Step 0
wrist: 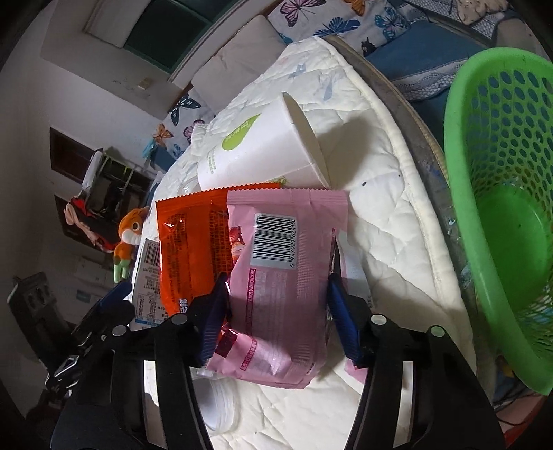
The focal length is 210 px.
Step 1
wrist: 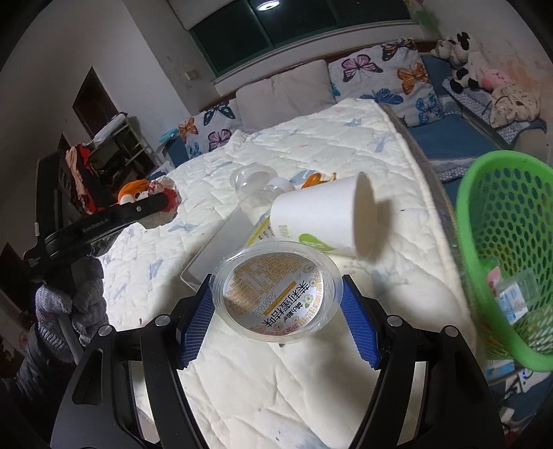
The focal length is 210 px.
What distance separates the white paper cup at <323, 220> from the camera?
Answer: Close to 15.4 centimeters.
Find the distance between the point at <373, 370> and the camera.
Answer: Its depth is about 10.8 centimeters.
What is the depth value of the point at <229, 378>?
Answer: Depth: 14.4 centimeters.
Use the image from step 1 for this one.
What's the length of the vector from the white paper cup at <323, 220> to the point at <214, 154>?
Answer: Around 57.5 centimeters, point to point.
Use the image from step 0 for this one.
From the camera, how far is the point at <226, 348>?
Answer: 9.4 centimeters.
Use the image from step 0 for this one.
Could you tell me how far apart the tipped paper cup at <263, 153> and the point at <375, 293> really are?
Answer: It comes to 10.5 centimeters.
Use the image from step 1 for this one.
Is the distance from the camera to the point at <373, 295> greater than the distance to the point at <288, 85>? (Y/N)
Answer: N
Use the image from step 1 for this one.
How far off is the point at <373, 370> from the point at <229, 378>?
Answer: Estimated: 11.7 centimeters.
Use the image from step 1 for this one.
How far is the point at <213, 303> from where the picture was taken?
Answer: Estimated at 11.1 centimeters.
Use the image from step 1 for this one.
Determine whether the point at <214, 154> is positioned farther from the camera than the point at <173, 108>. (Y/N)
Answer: N
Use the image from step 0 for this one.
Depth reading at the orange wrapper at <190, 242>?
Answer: About 12.2 centimeters.
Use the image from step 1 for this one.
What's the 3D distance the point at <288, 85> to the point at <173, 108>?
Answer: It comes to 107.7 centimeters.
